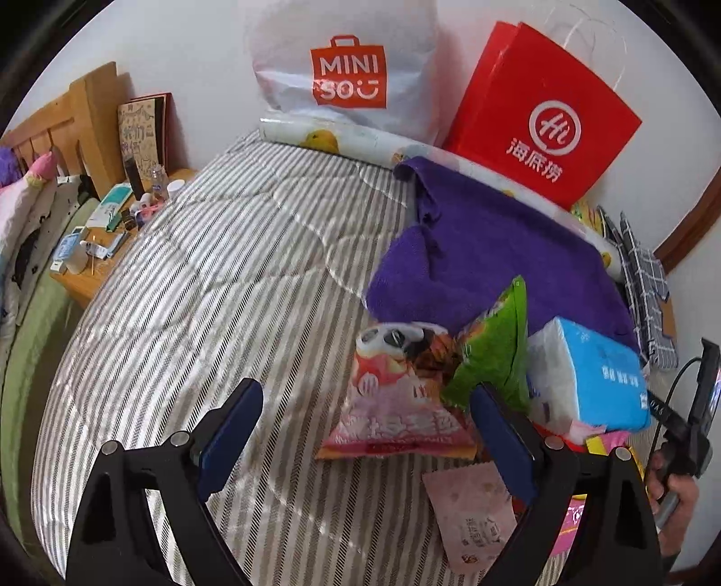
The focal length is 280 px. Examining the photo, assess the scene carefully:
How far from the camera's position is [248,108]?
39.8 cm

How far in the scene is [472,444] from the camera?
106 mm

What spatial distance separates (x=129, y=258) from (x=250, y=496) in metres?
0.203

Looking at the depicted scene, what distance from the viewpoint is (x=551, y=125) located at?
0.256 m

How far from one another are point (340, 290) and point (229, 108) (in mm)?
493

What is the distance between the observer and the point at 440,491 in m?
0.131

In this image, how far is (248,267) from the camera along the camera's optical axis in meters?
0.194

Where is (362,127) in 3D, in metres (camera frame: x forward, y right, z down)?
(0.287, -0.005, -0.217)

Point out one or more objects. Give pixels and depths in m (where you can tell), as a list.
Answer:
- green snack bag (496, 352): 0.131 m
- cluttered bedside table (113, 226)
- small pale pink packet (473, 519): 0.106 m
- pink snack bag (397, 406): 0.111 m
- white Miniso bag (347, 72): 0.240 m
- blue-and-white tissue pack (590, 379): 0.140 m

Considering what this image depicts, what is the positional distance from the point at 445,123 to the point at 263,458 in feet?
1.680

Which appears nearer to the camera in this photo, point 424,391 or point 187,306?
point 424,391

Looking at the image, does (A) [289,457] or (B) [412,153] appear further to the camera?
(B) [412,153]

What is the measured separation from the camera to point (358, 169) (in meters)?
0.313

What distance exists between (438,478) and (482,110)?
15.91 inches

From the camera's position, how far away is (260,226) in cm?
22.0

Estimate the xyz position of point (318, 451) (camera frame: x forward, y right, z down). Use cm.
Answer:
(13.6, -2.6, 7.9)

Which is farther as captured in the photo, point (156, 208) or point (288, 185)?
point (156, 208)

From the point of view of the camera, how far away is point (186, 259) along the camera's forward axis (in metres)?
0.183
